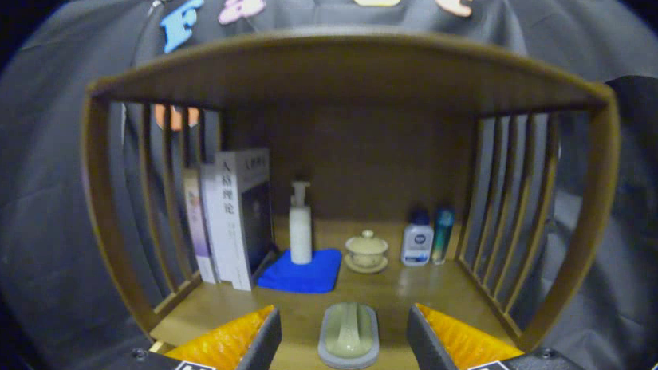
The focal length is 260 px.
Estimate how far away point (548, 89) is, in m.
0.190
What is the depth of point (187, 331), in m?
0.295
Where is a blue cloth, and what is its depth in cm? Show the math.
Location: (289, 277)
Edges: (265, 271), (337, 271)
Span in the image = 337 − 265 = 72 px
Actual span ≈ 13.9 cm
Depth = focal length × actual span / span in the image = 260 × 13.9 / 72 = 50.2 cm
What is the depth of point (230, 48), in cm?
16.6
